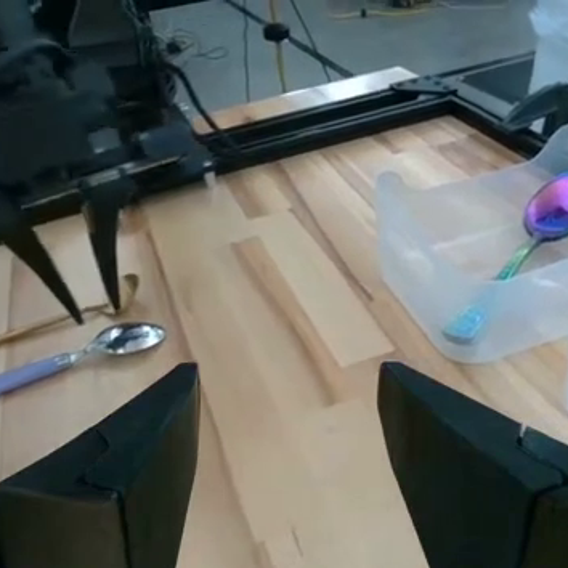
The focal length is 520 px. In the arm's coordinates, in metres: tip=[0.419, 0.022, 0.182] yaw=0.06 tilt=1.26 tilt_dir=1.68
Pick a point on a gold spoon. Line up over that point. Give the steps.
Gold spoon: at (20, 331)
Going straight down, the gripper lands: below the image
Offset right in the image ≈ -0.221 m
Offset up in the image ≈ 0.235 m
Image right, in the arm's axes = (cos(yaw), sin(yaw)) = (cos(0.06), sin(0.06)) = (0.998, 0.060)
Image up, in the arm's axes = (-sin(yaw), cos(yaw)) = (-0.060, 0.998)
Move = offset right · image right + offset up · image up = -0.221 · (0.998, 0.060) + 0.235 · (-0.060, 0.998) = (-0.235, 0.221) m
Goal = tip + move = (0.419, 0.022) + (-0.235, 0.221) = (0.184, 0.243) m
Distance to move = √((-0.235)² + 0.221²) = 0.323 m
Already lined up (within 0.02 m)? 0.323 ≥ 0.02, so no
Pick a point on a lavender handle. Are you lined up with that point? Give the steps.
Lavender handle: at (45, 365)
Going straight down, the gripper lands: below the image
Offset right in the image ≈ -0.185 m
Offset up in the image ≈ 0.191 m
Image right, in the arm's axes = (cos(yaw), sin(yaw)) = (cos(0.06), sin(0.06)) = (0.998, 0.060)
Image up, in the arm's axes = (-sin(yaw), cos(yaw)) = (-0.060, 0.998)
Move = offset right · image right + offset up · image up = -0.185 · (0.998, 0.060) + 0.191 · (-0.060, 0.998) = (-0.196, 0.180) m
Goal = tip + move = (0.419, 0.022) + (-0.196, 0.180) = (0.223, 0.202) m
Distance to move = √((-0.196)² + 0.180²) = 0.266 m
Lined up (within 0.02 m)? 0.266 ≥ 0.02, so no
